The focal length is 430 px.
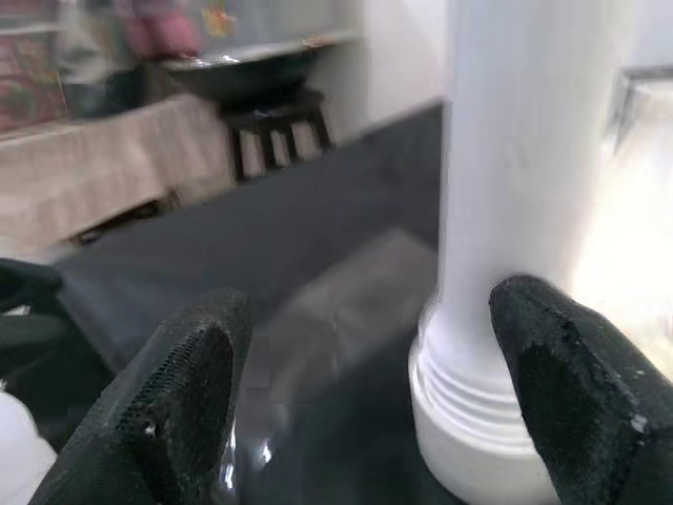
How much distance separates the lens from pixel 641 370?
0.210ft

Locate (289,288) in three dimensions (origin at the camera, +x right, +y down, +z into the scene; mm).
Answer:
(-35, 31, 319)

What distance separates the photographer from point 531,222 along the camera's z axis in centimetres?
9.7

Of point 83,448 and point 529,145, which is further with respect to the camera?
point 529,145

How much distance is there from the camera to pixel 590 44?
81 millimetres

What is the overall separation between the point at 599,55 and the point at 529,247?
0.137ft

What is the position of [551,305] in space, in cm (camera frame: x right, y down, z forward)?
(4.0, 1.1, 7.9)

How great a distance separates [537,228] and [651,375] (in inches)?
1.62

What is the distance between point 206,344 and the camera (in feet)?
0.244

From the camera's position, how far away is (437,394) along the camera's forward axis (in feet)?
0.470

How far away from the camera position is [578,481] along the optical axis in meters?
0.068

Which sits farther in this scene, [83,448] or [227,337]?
[227,337]

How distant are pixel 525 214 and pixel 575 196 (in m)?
0.011

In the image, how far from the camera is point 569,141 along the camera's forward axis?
0.089 metres

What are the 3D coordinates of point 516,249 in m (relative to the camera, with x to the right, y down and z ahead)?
(0.043, 0.001, 0.101)

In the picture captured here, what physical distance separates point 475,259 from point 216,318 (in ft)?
0.213

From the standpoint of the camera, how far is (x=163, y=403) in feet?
0.205

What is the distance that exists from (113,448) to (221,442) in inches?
0.94

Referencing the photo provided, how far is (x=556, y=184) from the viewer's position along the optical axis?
3.65 inches
